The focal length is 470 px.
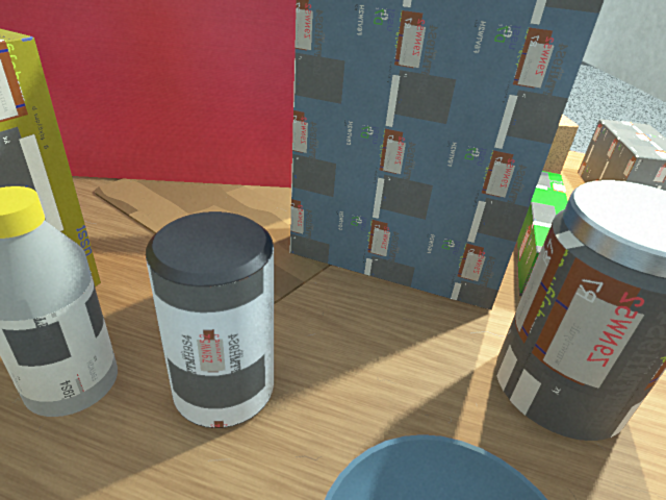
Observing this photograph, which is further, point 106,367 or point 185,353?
point 106,367

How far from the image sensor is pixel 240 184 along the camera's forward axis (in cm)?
54.9

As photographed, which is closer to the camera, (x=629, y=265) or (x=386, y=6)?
(x=629, y=265)

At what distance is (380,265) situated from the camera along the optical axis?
41.3cm

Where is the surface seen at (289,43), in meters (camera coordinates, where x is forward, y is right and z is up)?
(0.460, -0.043, 0.204)

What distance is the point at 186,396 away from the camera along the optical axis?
0.900ft

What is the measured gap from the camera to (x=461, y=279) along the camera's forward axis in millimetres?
391

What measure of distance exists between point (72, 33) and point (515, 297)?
0.489 meters

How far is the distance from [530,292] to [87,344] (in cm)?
27.2

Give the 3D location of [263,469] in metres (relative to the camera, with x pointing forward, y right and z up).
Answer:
(0.272, -0.040, -0.128)

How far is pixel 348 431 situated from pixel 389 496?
51 millimetres

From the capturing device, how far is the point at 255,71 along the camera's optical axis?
47.5 centimetres

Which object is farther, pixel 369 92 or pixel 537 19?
pixel 369 92

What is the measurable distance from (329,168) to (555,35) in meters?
0.181

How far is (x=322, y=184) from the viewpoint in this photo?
391 millimetres

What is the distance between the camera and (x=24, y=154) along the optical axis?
300 millimetres

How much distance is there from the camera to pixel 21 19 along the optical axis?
44.2 centimetres
